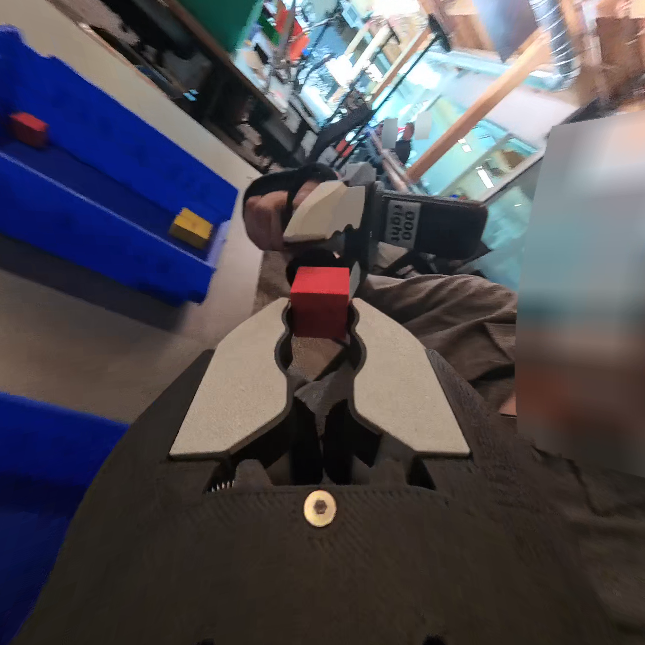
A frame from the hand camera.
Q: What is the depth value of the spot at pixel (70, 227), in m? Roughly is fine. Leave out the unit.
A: 0.27
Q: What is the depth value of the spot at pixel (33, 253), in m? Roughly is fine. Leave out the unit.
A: 0.29
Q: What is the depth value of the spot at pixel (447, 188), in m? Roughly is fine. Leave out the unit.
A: 4.54
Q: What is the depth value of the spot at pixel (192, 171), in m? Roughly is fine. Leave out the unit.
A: 0.42
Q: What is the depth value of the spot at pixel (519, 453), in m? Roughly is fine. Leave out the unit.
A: 0.06
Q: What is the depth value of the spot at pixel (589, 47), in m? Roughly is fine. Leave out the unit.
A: 2.81
